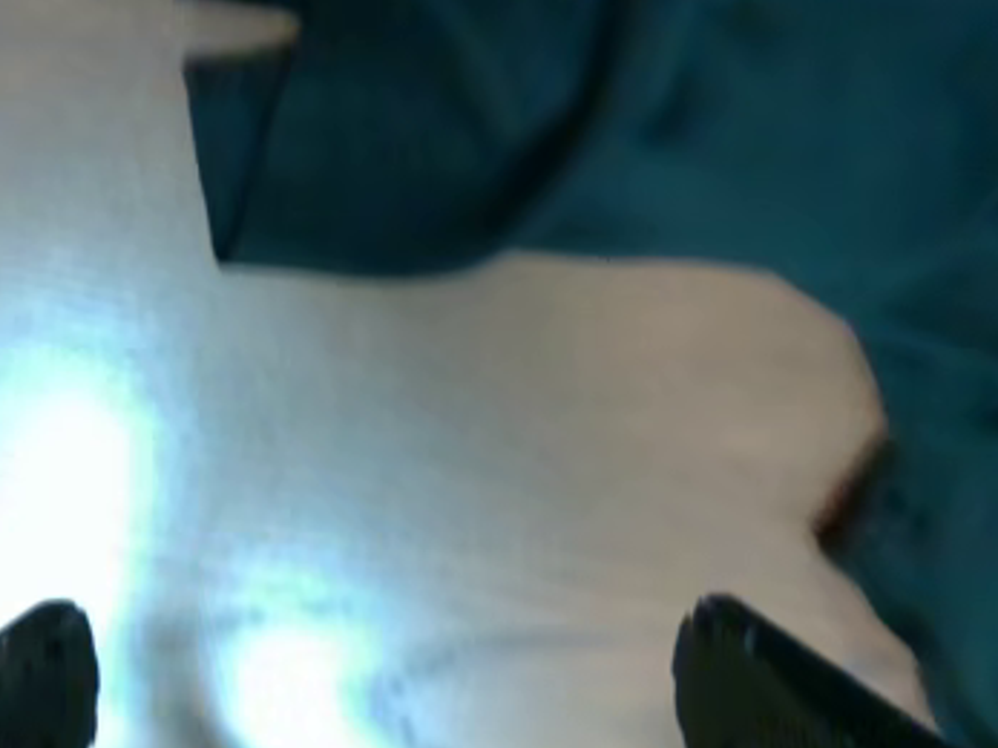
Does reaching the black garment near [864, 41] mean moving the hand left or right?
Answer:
Should be right.
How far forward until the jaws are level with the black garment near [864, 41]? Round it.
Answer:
It's 0.23 m.
